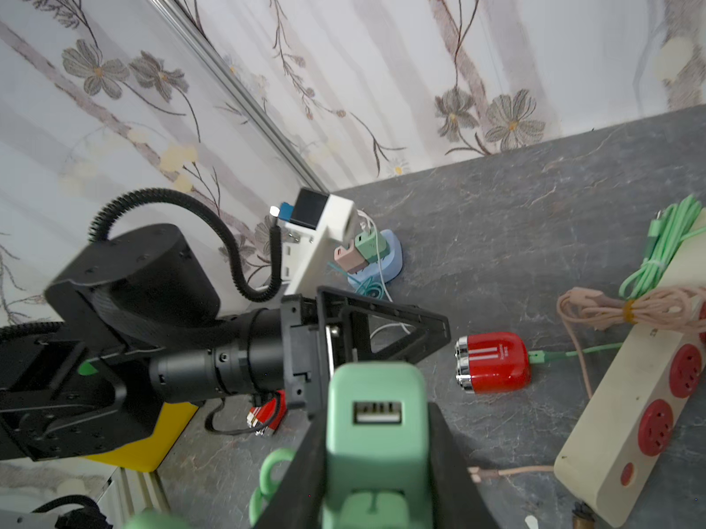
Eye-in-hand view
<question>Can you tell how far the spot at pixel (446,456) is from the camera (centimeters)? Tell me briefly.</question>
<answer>7.2 cm.</answer>
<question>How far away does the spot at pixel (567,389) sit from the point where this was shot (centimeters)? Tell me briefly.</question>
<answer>Looks like 26.0 cm.</answer>
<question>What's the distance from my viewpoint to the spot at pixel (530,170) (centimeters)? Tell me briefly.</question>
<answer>Approximately 44.6 cm.</answer>
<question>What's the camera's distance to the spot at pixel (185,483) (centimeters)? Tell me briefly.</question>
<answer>51.4 cm from the camera.</answer>
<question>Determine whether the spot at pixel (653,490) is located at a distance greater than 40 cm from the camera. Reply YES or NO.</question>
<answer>NO</answer>
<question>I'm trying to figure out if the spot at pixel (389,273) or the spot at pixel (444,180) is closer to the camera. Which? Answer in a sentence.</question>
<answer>The spot at pixel (389,273) is closer.</answer>
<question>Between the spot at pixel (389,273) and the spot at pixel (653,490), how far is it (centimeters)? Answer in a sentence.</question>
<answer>It's about 35.1 cm.</answer>
